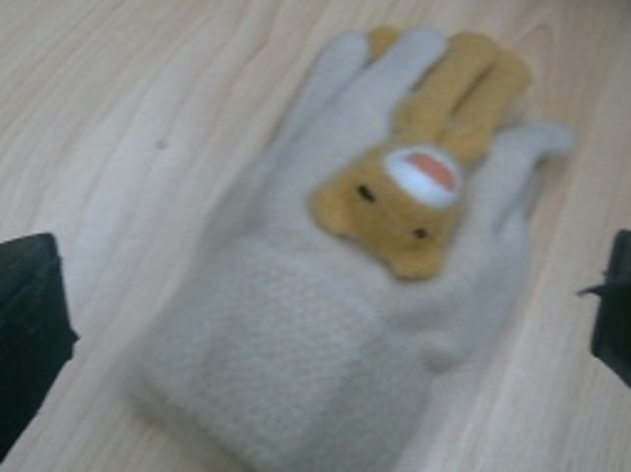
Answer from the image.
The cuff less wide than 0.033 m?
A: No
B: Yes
A
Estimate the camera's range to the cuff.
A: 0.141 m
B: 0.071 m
A
